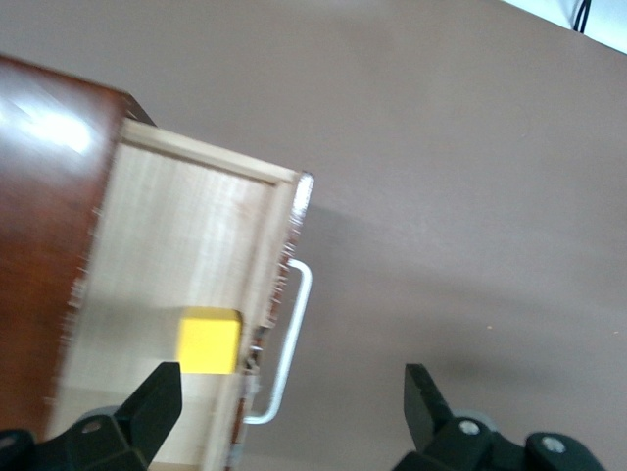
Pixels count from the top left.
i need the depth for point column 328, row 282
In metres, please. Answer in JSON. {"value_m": 0.534}
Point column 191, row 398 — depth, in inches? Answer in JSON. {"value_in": 15.1}
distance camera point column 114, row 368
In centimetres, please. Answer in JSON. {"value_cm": 36.2}
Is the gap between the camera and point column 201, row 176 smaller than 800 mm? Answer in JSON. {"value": true}
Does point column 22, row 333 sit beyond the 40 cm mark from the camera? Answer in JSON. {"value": false}
